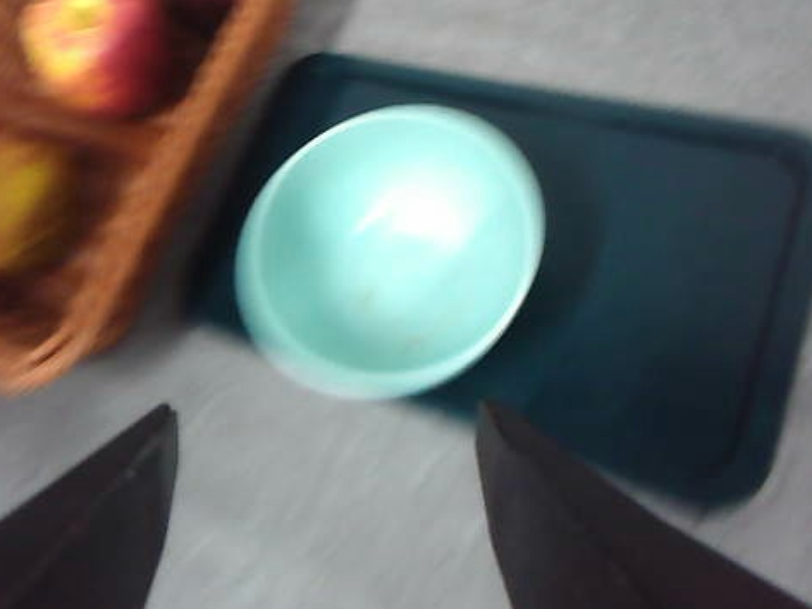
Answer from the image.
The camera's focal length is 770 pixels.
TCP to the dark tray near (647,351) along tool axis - 17.6 cm
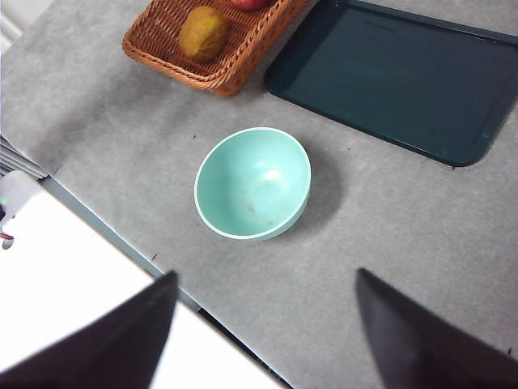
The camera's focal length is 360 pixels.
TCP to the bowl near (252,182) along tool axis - 28.9 cm
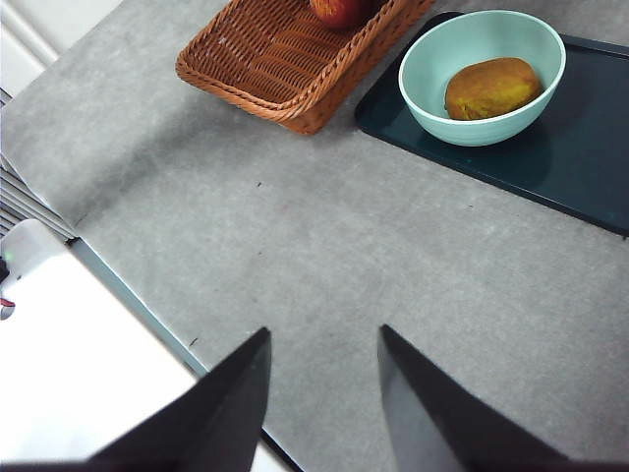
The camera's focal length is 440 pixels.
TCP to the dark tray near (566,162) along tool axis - 23.0 cm
